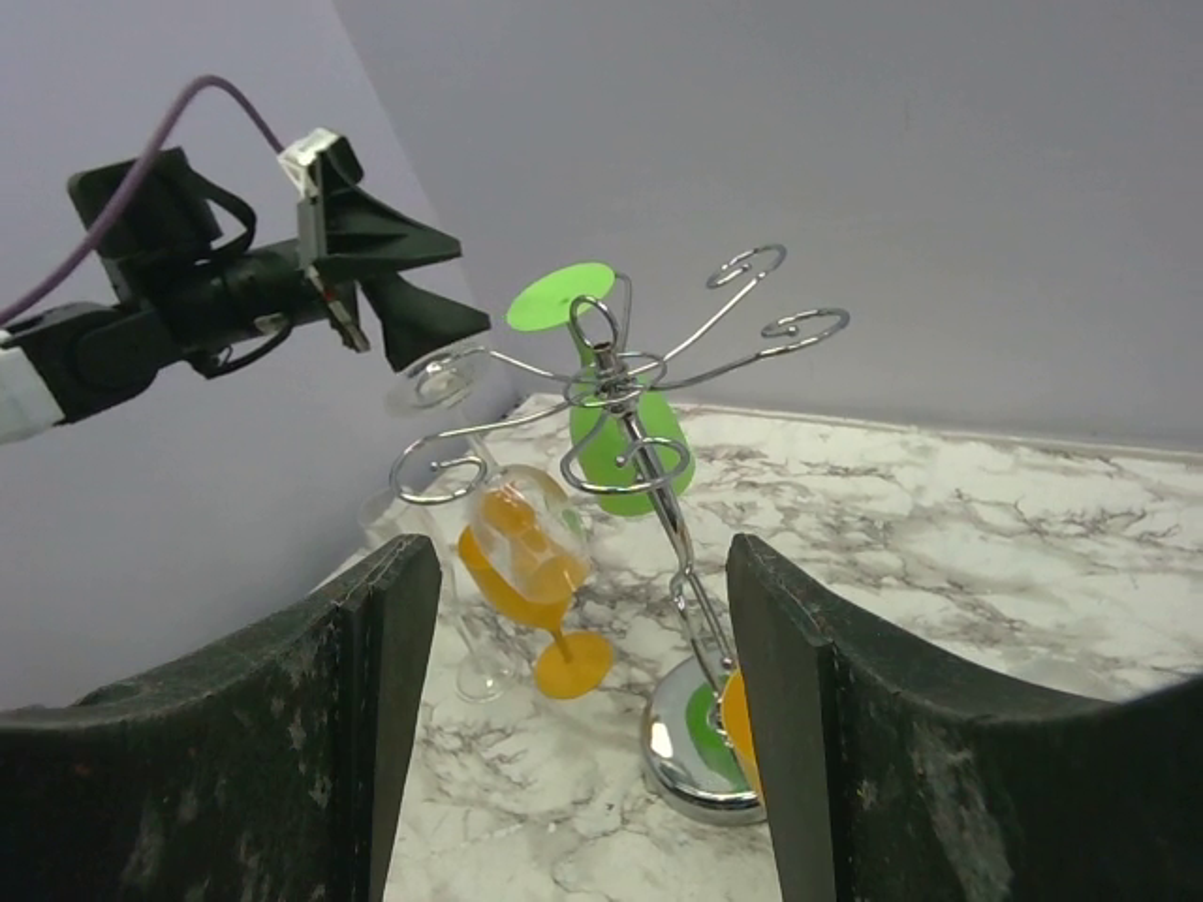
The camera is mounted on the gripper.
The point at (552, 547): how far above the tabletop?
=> 6.6 inches
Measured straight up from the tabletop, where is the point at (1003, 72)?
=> 13.5 inches
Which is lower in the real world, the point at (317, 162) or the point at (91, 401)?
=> the point at (91, 401)
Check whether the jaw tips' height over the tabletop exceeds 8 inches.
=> yes
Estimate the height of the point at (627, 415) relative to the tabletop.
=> 11.9 inches
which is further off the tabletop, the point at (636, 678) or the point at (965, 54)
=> the point at (965, 54)
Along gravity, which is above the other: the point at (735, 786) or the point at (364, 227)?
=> the point at (364, 227)
